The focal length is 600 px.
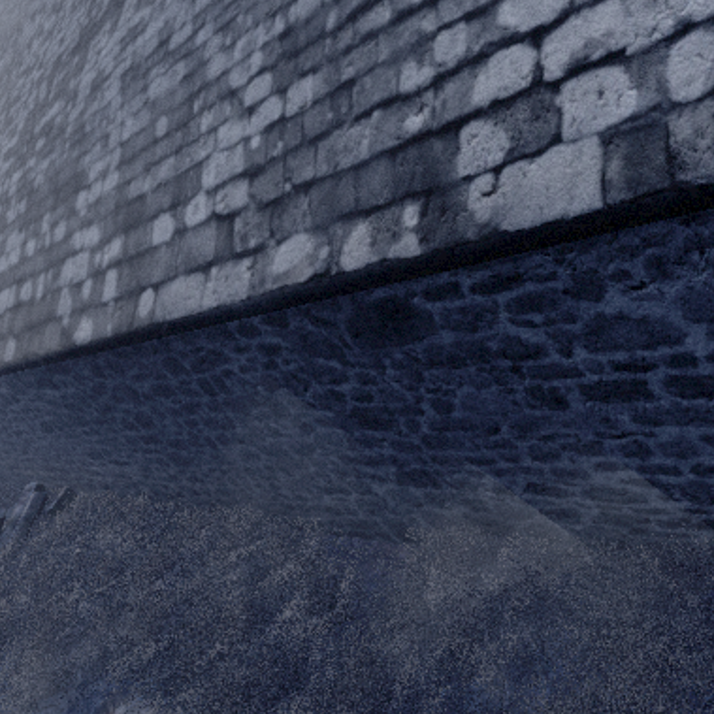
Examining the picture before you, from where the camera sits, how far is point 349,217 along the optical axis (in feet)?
11.1

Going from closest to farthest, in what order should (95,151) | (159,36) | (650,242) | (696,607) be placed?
1. (650,242)
2. (696,607)
3. (159,36)
4. (95,151)

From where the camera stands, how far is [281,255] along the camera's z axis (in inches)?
150

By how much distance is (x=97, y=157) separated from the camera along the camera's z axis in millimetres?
6431

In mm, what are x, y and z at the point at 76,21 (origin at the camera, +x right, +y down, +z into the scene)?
(-3592, -4392, 8033)

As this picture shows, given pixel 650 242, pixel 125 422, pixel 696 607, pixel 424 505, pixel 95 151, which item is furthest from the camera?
pixel 125 422

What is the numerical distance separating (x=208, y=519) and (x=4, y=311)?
3.46 metres

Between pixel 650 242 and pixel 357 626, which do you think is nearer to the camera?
pixel 650 242

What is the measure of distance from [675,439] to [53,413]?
778 cm

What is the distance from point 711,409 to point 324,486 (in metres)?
3.73

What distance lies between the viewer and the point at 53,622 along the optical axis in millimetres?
7487

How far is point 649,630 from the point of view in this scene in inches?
132

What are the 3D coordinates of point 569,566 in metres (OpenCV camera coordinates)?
(1.54, 1.48, 4.33)

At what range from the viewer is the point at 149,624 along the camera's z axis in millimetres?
6381

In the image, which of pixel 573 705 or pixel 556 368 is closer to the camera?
pixel 556 368

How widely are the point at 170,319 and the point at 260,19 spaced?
232cm

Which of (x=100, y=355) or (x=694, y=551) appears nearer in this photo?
(x=694, y=551)

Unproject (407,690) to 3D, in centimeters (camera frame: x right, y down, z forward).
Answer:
(39, 224, 440)

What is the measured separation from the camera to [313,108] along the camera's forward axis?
3.77 meters

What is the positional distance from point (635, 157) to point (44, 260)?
264 inches

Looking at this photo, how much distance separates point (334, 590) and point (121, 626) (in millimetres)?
2527

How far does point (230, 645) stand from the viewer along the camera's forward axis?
573 cm

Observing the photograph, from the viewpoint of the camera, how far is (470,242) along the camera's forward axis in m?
2.71
